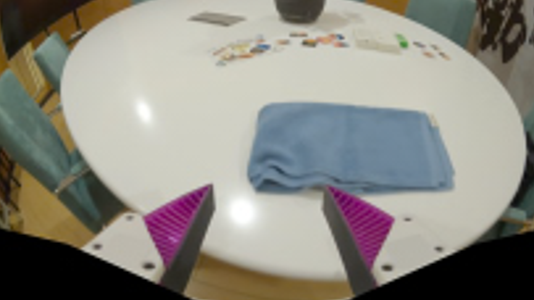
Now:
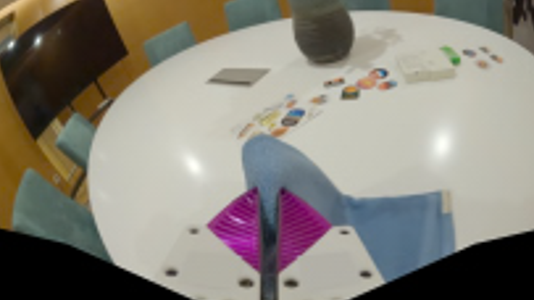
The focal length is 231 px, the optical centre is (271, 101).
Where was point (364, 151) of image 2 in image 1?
[312, 76]
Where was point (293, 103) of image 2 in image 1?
[262, 41]
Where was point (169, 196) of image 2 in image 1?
[144, 90]
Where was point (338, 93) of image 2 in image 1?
[299, 41]
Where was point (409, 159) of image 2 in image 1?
[346, 87]
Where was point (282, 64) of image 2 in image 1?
[258, 17]
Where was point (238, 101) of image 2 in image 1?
[214, 34]
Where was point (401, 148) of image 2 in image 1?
[341, 81]
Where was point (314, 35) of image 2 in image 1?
out of view
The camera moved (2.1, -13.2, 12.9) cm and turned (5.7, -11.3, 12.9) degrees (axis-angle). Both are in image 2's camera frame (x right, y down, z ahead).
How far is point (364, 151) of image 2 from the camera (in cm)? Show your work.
Match in image 1: (312, 76)
Lens distortion: too large to triangulate
Depth by eye ~ 39.9 cm
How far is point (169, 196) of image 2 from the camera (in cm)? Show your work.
Match in image 1: (144, 90)
Lens distortion: too large to triangulate
Depth by eye ~ 47.4 cm
